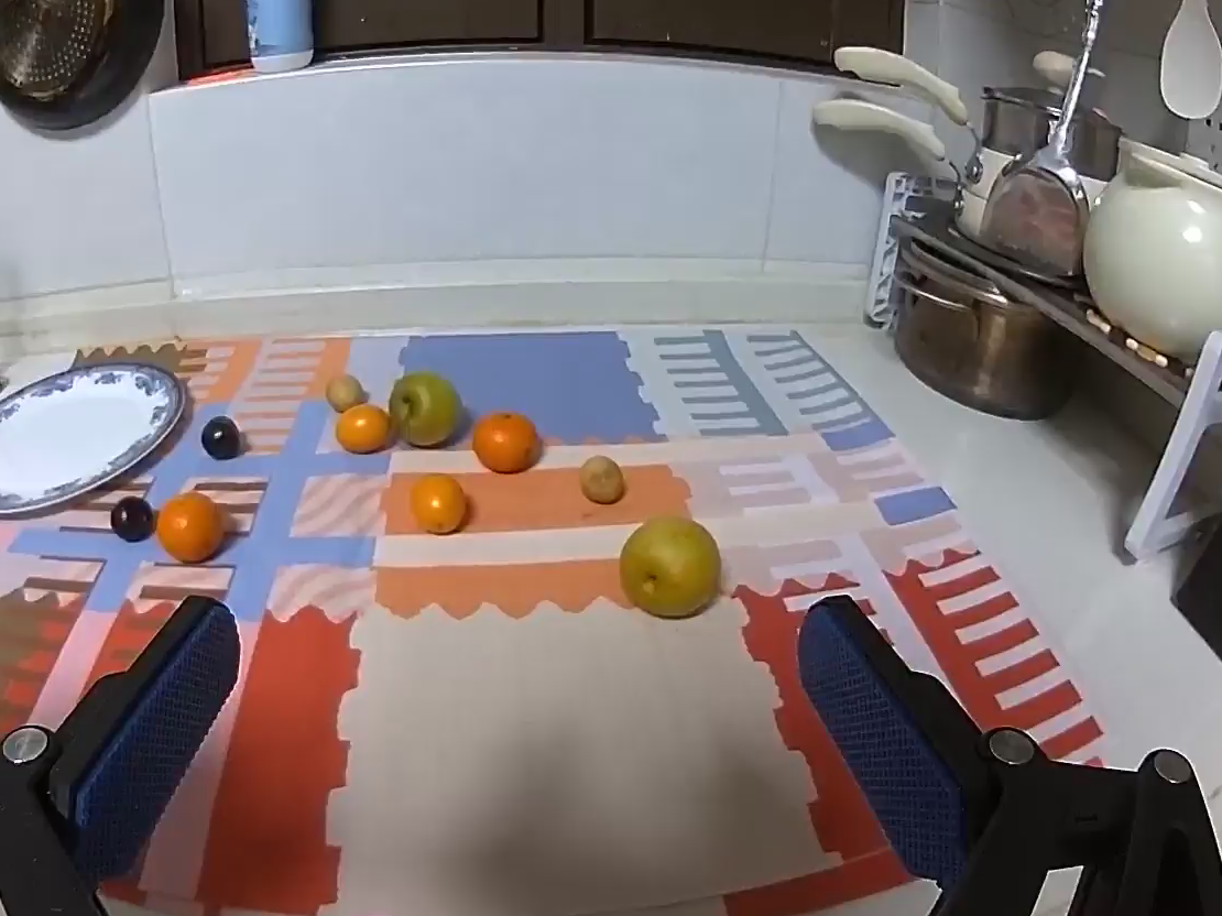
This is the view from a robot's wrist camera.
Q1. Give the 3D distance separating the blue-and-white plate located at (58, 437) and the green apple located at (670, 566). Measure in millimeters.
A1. 460 mm

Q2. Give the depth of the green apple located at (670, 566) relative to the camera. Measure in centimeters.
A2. 29.7 cm

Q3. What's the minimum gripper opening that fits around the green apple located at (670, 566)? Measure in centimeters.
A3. 4.8 cm

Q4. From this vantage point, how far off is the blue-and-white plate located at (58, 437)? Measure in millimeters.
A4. 448 mm

